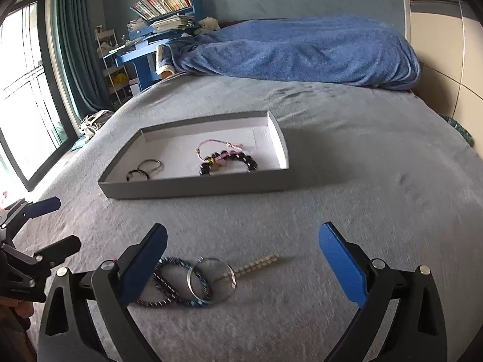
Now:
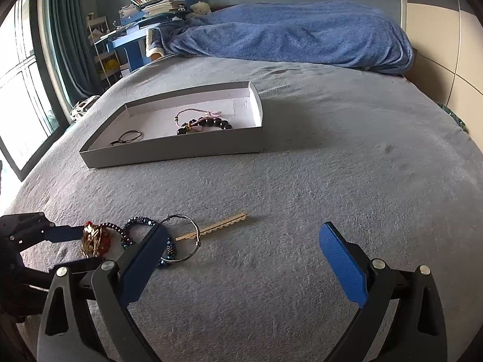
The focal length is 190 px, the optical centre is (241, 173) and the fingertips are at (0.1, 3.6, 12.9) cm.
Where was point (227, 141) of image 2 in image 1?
[254, 181]
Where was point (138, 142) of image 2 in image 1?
[163, 179]
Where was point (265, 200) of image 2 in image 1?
[294, 241]
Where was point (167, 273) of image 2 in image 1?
[205, 312]
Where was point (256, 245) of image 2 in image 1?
[288, 284]
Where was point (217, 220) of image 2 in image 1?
[250, 261]
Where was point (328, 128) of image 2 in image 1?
[346, 160]
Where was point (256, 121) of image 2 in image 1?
[279, 158]
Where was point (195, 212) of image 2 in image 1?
[228, 254]
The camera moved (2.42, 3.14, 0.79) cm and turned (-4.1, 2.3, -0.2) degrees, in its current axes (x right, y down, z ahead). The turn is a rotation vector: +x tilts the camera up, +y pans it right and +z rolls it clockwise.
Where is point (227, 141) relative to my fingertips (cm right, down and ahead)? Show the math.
In image 1: (254, 181)
Lens distortion: small
Corrected for the turn = (254, 181) rotated by (4.1, -2.3, 0.2) degrees = (246, 167)
Parallax in y = 167 - 141 = 26 px
Pixels from centre = 167 - 173 = -6 px
Depth = (focal length * move down - pixels from centre * move ahead) / parallax = (190 * 3.14 - (-6) * 0.79) / 26 = (596.6 - (-4.74)) / 26 = 601.34 / 26 = 23.1 cm
Right of the camera = (x - centre x) * depth / focal length = (227 - 241) * 23.1 / 190 = -1.7 cm
Down from the camera = (y - centre y) * depth / focal length = (141 - 173) * 23.1 / 190 = -3.9 cm
From the fingertips = (right, down, depth) - fingertips = (-1.7, -3.9, 23.1) - (0.1, 3.6, 12.9) = (-1.8, -7.5, 10.2) cm
If I closed now, would that point be between the fingertips? no
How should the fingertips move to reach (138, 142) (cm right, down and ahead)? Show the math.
In image 1: (163, 179)
Lens distortion: too large to triangulate
Depth by eye: about 21.6 cm
Right of the camera: about -13.1 cm
Down from the camera: about -4.0 cm
From the fingertips = (right, down, depth) - fingertips = (-13.1, -4.0, 21.6) - (0.1, 3.6, 12.9) = (-13.2, -7.6, 8.7) cm
If I closed now, would that point be between the fingertips? no
